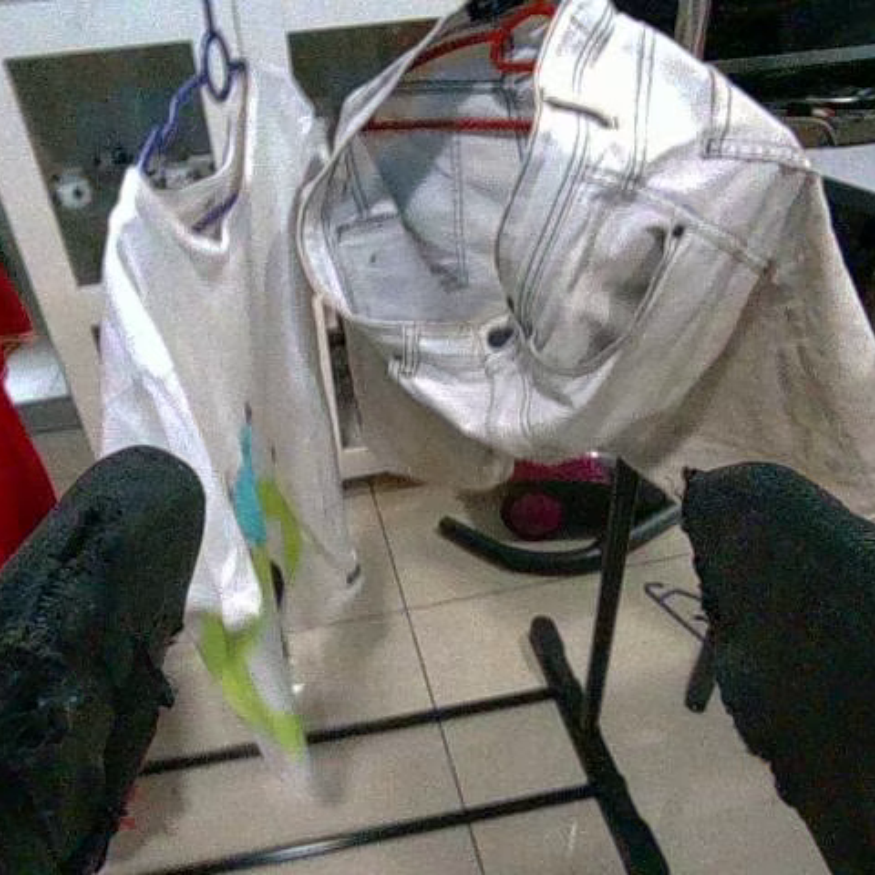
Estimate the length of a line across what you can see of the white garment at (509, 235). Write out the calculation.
Actual size ≈ 38.3 cm
Endpoints: (302, 211), (848, 275)
Size in the image = √((848 − 302)² + (275 − 211)²) = 550 px
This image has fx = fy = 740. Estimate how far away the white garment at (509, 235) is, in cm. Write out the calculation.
Distance = focal length × actual size ÷ size in the image = 740 × 38.3 ÷ 550 = 51.5 cm
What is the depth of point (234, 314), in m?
0.56
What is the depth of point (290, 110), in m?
0.58
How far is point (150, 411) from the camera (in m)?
0.45
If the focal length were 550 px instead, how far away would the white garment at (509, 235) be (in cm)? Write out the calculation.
Distance = focal length × actual size ÷ size in the image = 550 × 38.3 ÷ 550 = 38.3 cm
